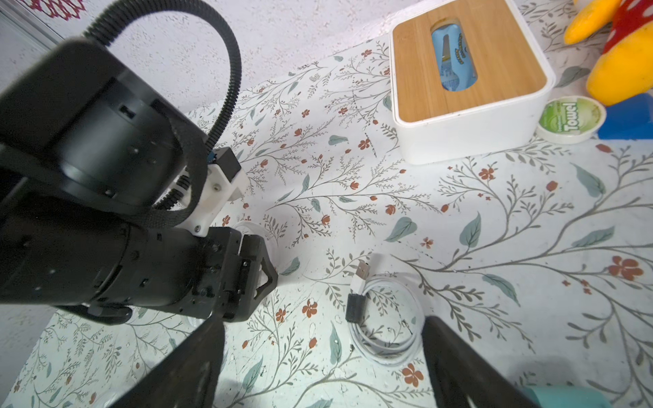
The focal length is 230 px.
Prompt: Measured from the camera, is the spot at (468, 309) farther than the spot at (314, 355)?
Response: No.

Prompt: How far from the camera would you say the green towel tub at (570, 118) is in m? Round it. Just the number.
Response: 0.21

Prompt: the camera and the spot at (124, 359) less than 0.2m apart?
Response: No.

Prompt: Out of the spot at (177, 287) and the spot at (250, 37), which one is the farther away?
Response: spot at (250, 37)

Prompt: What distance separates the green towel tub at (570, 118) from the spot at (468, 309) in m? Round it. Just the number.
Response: 0.19

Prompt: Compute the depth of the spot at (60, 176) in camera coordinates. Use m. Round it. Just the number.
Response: 0.10

